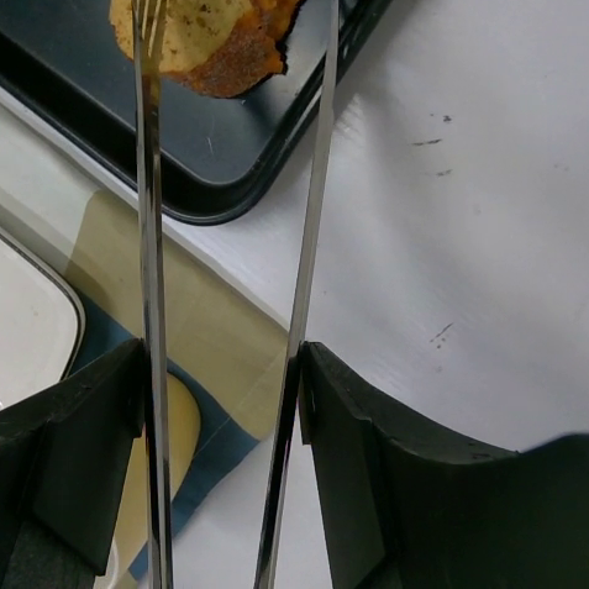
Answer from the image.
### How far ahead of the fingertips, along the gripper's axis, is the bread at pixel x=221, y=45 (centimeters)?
12.0

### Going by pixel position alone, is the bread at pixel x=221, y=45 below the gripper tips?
no

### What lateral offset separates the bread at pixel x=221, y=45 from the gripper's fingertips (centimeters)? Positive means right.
-0.3

